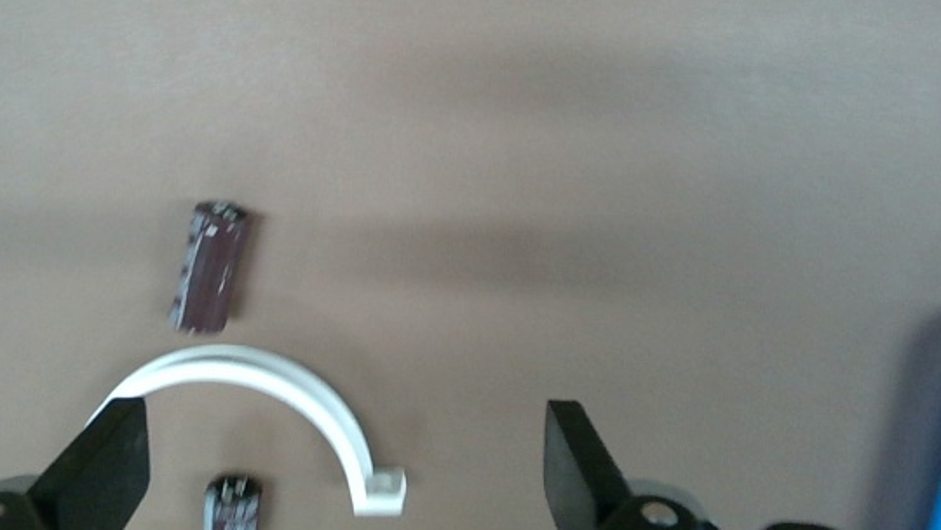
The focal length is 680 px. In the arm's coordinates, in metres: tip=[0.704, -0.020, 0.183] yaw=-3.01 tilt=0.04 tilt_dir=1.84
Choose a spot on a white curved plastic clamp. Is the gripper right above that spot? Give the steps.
White curved plastic clamp: at (377, 489)
Spot straight below the gripper: (367, 253)
Offset right in the image ~ 0.002 m
Offset up in the image ~ -0.126 m
Image right, in the arm's axes = (cos(yaw), sin(yaw)) = (cos(-3.01), sin(-3.01)) = (-0.991, -0.131)
Image up, in the arm's axes = (-sin(yaw), cos(yaw)) = (0.131, -0.991)
Move = offset right * image right + offset up * image up = 0.002 * (-0.991, -0.131) + (-0.126) * (0.131, -0.991) = (-0.018, 0.125) m
New position = tip + move = (0.704, -0.020) + (-0.018, 0.125) = (0.686, 0.105) m
Length of the move = sqrt((-0.018)**2 + 0.125**2) = 0.126 m
Lined up (within 0.02 m)? 0.126 >= 0.02, so no
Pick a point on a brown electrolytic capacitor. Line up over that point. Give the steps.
Brown electrolytic capacitor: at (218, 231)
Spot straight below the gripper: (367, 253)
Offset right in the image ~ -0.073 m
Offset up in the image ~ 0.017 m
Image right, in the arm's axes = (cos(yaw), sin(yaw)) = (cos(-3.01), sin(-3.01)) = (-0.991, -0.131)
Image up, in the arm's axes = (-sin(yaw), cos(yaw)) = (0.131, -0.991)
Move = offset right * image right + offset up * image up = -0.073 * (-0.991, -0.131) + 0.017 * (0.131, -0.991) = (0.075, -0.007) m
New position = tip + move = (0.704, -0.020) + (0.075, -0.007) = (0.779, -0.027) m
Length of the move = sqrt(0.075**2 + (-0.007)**2) = 0.075 m
Lined up already (within 0.02 m)? 0.075 >= 0.02, so no
